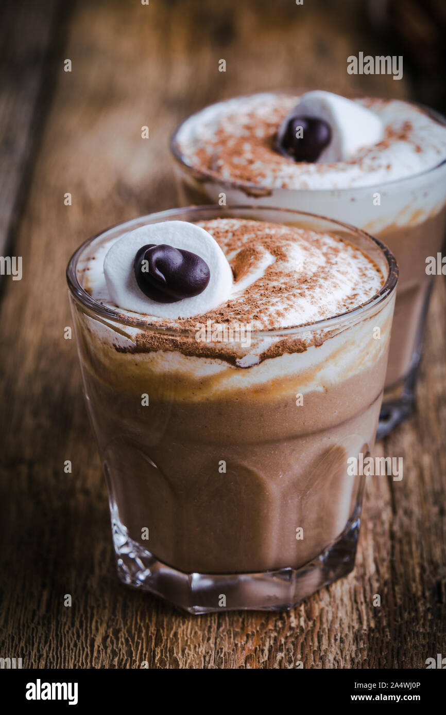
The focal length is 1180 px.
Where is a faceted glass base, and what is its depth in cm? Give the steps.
Position in the image: (234, 585)
Edges: (120, 578), (352, 568)
Span in the image = sqrt((352 - 120)**2 + (578 - 568)**2) = 232 px
True span ~ 6.1 cm
Distance = focal length * true span / span in the image = 1180 * 6.1 / 232 = 31.0 cm
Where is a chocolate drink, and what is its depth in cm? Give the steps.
Position in the image: (236, 406)
Edges: (216, 609), (255, 212)
Span in the image = sqrt((255 - 216)**2 + (609 - 212)**2) = 399 px
True span ~ 9.8 cm
Distance = focal length * true span / span in the image = 1180 * 9.8 / 399 = 29.0 cm
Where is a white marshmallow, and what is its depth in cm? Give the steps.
Position in the image: (177, 239)
Edges: (104, 268), (231, 271)
Span in the image = sqrt((231 - 104)**2 + (271 - 268)**2) = 127 px
True span ~ 3.1 cm
Distance = focal length * true span / span in the image = 1180 * 3.1 / 127 = 28.8 cm
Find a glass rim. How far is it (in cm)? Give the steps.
Position in the image: (263, 333)
Edges: (66, 275), (395, 275)
Span in the image = 395 - 66 = 329 px
True span ~ 7.7 cm
Distance = focal length * true span / span in the image = 1180 * 7.7 / 329 = 27.6 cm
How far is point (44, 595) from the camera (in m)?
0.313
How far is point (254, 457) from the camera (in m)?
0.284
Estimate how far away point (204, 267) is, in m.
0.279
